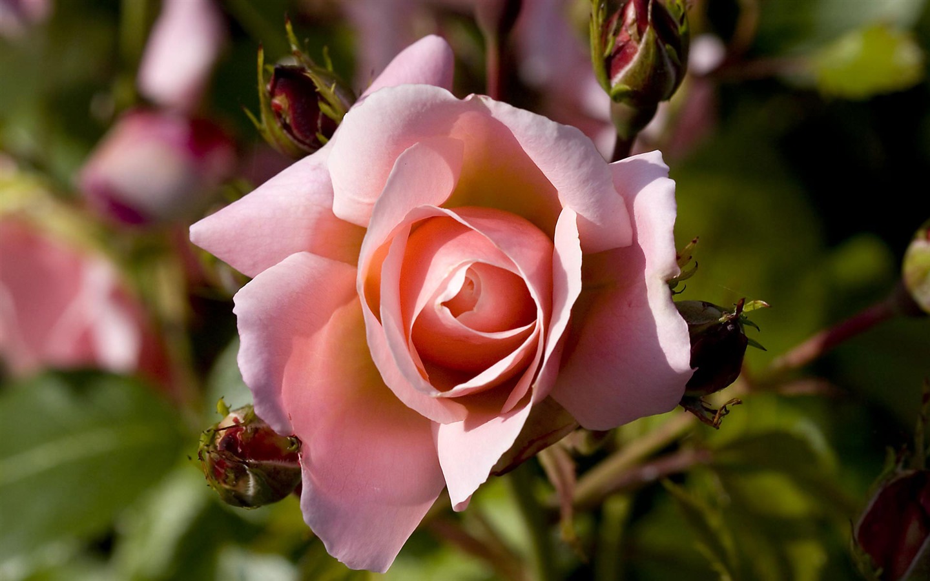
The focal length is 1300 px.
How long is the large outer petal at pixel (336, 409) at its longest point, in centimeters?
close to 4.9 cm

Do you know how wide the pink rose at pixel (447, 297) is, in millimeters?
Something like 73 mm.

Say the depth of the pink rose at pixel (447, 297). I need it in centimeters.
Close to 20.1 cm.

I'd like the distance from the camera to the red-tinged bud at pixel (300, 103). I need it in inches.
The depth is 9.0 in.

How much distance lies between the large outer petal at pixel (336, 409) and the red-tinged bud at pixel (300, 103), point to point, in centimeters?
Roughly 5.6 cm.

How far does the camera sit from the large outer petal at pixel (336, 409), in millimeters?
Around 207 mm.

